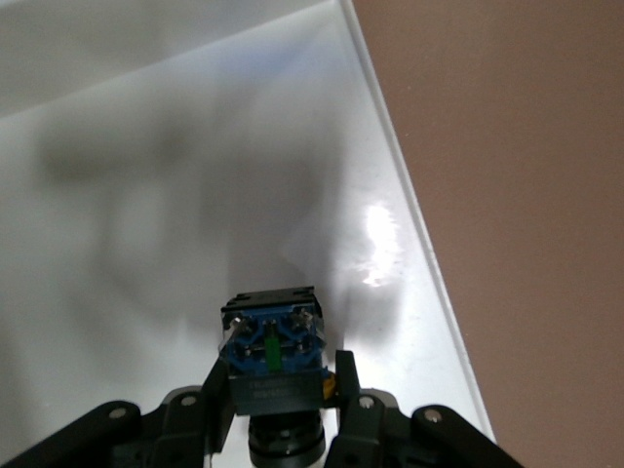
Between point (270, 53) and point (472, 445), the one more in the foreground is point (472, 445).
